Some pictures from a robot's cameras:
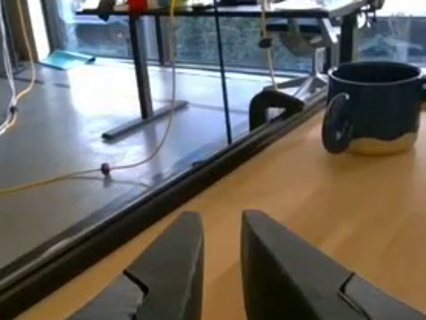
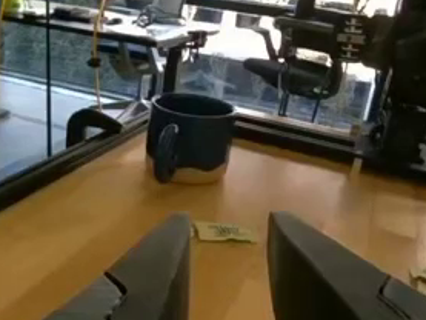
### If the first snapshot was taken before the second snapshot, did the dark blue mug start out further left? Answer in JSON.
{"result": "no"}

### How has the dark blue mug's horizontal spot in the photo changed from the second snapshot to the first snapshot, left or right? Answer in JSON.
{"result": "right"}

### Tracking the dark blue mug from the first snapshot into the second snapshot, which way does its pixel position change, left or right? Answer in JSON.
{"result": "left"}

